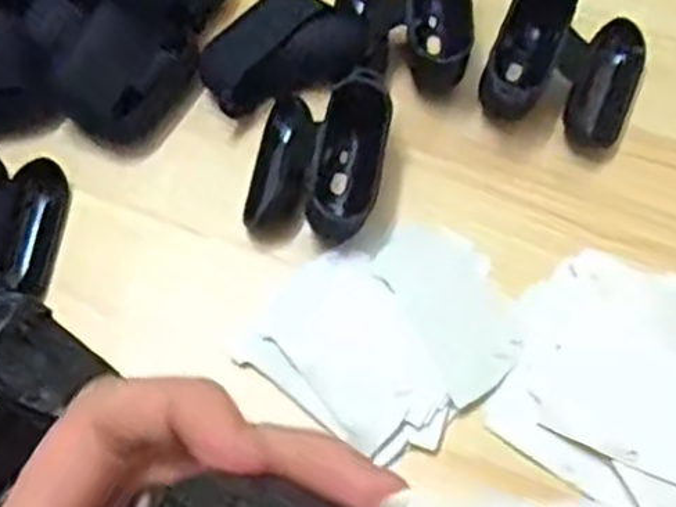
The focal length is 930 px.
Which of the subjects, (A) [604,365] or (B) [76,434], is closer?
(B) [76,434]

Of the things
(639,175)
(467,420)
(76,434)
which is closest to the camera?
(76,434)

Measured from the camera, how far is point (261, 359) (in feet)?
1.216

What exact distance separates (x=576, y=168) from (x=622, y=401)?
106 millimetres

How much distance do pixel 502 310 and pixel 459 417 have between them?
4.7cm

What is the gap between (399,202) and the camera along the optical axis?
1.301 ft

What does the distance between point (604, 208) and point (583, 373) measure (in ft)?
0.252

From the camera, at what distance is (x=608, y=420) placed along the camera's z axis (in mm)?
357

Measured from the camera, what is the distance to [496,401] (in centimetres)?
36.3

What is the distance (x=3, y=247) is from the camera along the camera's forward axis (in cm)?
37.5

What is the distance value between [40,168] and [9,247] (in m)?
0.037

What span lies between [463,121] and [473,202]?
0.043 m

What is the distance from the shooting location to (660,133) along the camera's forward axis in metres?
0.415

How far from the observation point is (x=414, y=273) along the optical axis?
14.97 inches

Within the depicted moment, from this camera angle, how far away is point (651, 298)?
1.249 ft

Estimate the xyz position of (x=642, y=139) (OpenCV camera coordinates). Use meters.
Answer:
(0.133, -0.050, 0.414)

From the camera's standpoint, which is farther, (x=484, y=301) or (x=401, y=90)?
(x=401, y=90)

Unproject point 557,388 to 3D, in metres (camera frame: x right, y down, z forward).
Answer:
(0.085, 0.052, 0.364)

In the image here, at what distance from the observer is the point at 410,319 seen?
0.372 meters

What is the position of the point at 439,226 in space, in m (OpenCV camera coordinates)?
(0.043, -0.011, 0.392)

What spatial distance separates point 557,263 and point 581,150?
0.189 feet

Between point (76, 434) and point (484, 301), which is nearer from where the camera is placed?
point (76, 434)

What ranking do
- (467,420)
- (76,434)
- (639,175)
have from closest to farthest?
1. (76,434)
2. (467,420)
3. (639,175)
